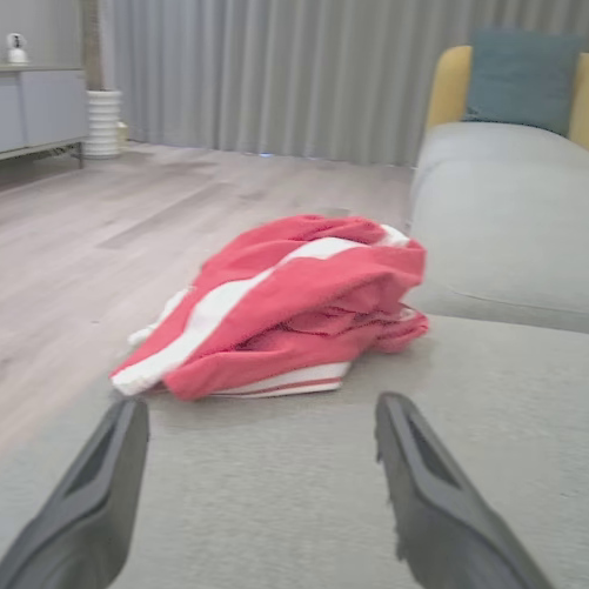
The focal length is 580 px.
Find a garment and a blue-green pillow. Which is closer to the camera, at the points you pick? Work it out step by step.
Garment: pixel (287, 307), depth ≈ 37.8 cm
Blue-green pillow: pixel (522, 60), depth ≈ 247.1 cm
Depths: 37.8 < 247.1
Closer to the camera: garment
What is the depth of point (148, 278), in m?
1.656
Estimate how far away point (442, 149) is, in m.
1.874
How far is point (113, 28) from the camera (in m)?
3.732
